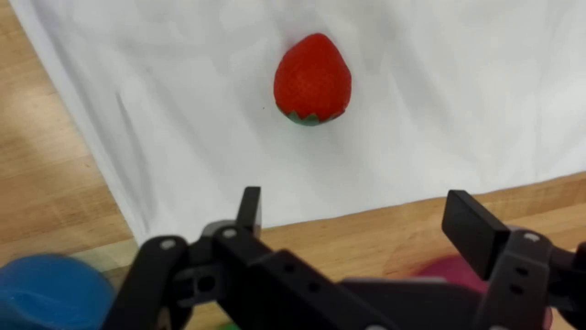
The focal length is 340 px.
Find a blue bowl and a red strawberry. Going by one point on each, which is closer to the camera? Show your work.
Blue bowl: pixel (50, 294), depth ~ 25.3 cm
Red strawberry: pixel (313, 78), depth ~ 18.0 cm
Comparison: 18.0 < 25.3
Answer: red strawberry
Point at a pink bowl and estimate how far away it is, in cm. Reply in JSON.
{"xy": [450, 270], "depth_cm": 29.7}
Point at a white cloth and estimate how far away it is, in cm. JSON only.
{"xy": [183, 114], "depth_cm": 22.3}
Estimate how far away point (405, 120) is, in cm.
23.1
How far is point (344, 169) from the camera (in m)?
0.248
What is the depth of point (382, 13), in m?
0.196
